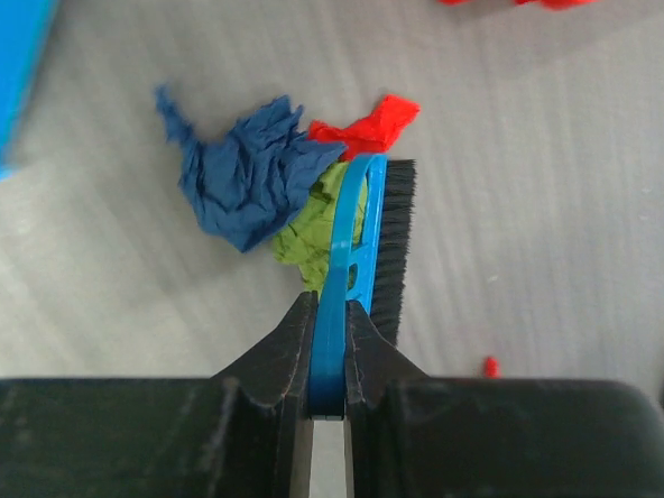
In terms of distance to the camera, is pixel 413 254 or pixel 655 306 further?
pixel 655 306

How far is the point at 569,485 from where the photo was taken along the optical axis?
29 mm

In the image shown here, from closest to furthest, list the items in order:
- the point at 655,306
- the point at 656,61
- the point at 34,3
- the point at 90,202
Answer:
1. the point at 34,3
2. the point at 90,202
3. the point at 656,61
4. the point at 655,306

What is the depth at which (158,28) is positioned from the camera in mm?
160

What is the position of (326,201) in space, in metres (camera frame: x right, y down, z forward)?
(-0.002, -0.019, 0.177)

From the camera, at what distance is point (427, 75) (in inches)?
8.43

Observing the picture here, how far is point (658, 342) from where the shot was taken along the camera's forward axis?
37.1 cm

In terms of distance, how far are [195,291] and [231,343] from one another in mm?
30

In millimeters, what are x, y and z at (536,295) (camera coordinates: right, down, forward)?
(134, 31, 285)

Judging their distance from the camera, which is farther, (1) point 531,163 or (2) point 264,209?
(1) point 531,163

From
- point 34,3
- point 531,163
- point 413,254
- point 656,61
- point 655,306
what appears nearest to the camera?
point 34,3

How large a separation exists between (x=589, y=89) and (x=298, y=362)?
271 mm

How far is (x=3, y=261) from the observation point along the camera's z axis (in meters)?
0.15

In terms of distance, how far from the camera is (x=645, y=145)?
30.3cm

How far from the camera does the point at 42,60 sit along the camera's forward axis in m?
0.15

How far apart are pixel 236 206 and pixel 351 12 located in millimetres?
99

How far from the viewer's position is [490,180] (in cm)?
24.6

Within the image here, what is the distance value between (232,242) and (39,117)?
79 millimetres

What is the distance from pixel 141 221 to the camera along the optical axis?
0.561 feet

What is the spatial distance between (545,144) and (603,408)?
0.859ft

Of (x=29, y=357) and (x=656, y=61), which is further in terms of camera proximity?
(x=656, y=61)

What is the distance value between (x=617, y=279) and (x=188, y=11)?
330 millimetres

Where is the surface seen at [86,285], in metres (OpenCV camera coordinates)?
(-0.093, 0.014, 0.167)
